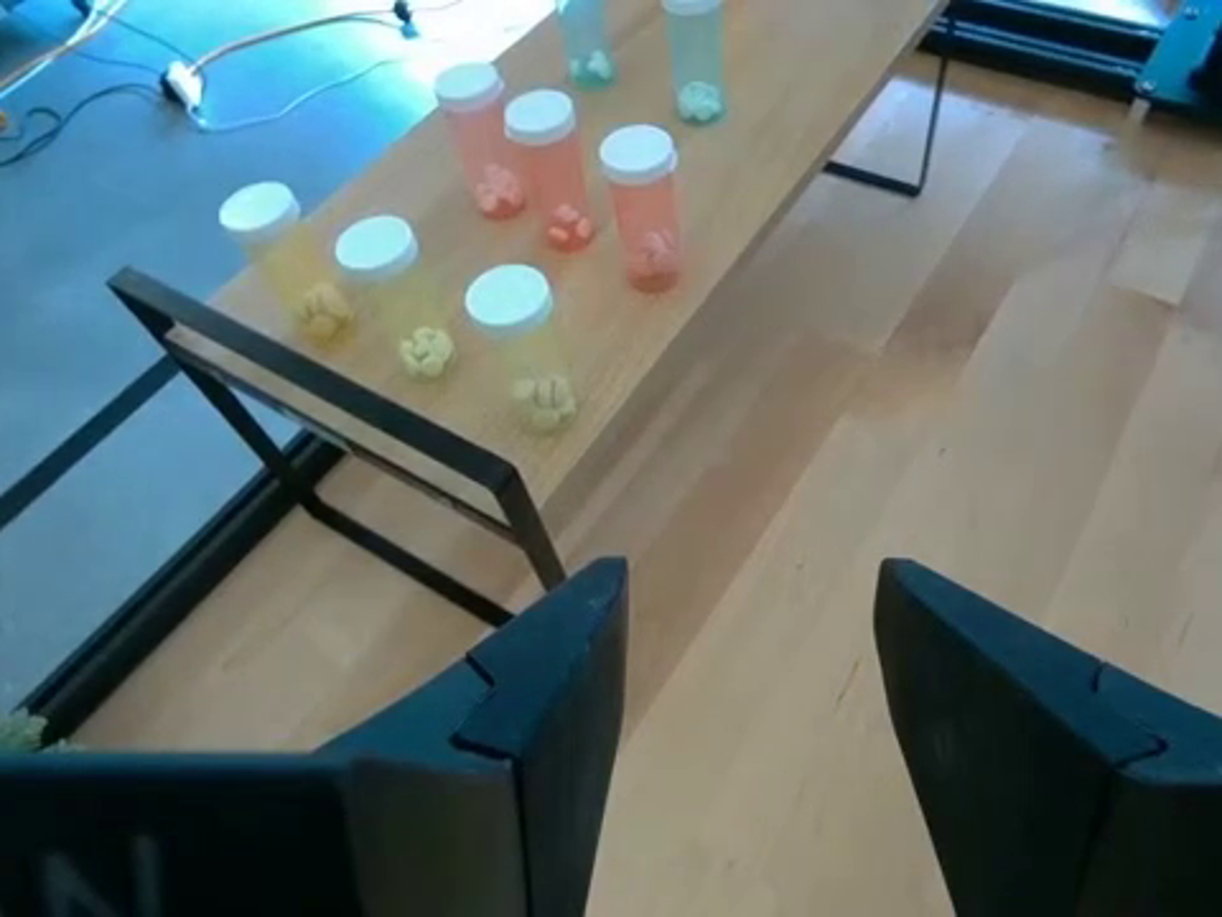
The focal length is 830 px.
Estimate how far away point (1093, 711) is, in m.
0.07
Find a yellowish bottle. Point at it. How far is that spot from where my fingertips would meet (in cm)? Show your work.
Where the fingertips would meet: at (750, 610), depth: about 11.0 cm
Yellowish bottle: at (510, 294), depth: about 26.9 cm
Forward = object depth - fingertip depth = 26.9 - 11.0 = 15.9 cm
Right of the fingertips: about -6.3 cm
Down from the fingertips: about -7.5 cm
Total distance = sqrt(forward^2 + right^2 + down^2) = sqrt(15.9^2 + (-6.3)^2 + (-7.5)^2) = 18.7 cm
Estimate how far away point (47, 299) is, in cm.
159.1
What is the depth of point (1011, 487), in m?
0.44
